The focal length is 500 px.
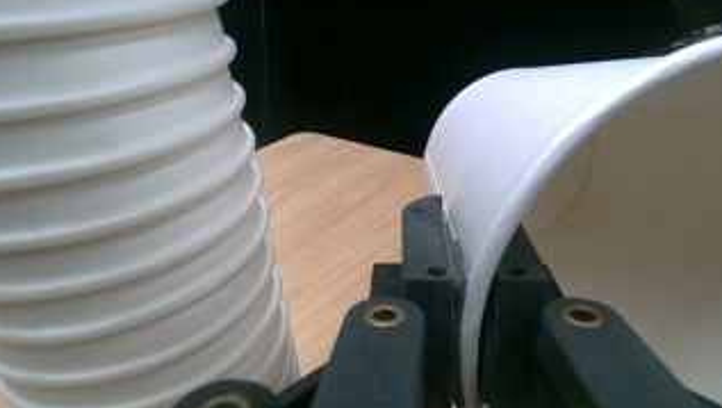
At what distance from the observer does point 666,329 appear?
0.145 m

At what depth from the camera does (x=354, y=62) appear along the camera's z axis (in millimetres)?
1383

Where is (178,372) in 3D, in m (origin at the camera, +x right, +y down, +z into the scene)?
(-0.051, 0.048, 0.144)

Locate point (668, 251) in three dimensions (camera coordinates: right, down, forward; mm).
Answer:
(102, 16, 155)

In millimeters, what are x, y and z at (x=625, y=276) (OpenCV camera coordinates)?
(90, 25, 160)

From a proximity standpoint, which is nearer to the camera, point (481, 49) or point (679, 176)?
point (679, 176)

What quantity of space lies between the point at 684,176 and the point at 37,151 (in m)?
0.178

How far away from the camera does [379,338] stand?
0.067 m

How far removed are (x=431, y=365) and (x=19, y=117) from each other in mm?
92

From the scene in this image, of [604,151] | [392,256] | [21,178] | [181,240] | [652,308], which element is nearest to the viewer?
[21,178]

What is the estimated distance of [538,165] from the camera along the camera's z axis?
7.3 centimetres

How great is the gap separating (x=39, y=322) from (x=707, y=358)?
0.578 feet

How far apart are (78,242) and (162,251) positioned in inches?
0.71

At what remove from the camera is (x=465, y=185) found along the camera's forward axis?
0.100 metres

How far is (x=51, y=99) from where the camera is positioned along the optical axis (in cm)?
10.4

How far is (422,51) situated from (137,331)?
1174 millimetres

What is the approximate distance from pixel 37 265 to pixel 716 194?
18.4 centimetres

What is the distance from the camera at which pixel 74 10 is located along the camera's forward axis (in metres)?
0.103

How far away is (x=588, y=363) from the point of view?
0.197ft

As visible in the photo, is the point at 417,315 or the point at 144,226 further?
the point at 144,226

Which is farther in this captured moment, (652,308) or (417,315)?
(652,308)

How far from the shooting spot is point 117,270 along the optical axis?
121 mm

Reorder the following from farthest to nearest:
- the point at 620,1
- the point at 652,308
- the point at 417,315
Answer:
the point at 620,1 → the point at 652,308 → the point at 417,315
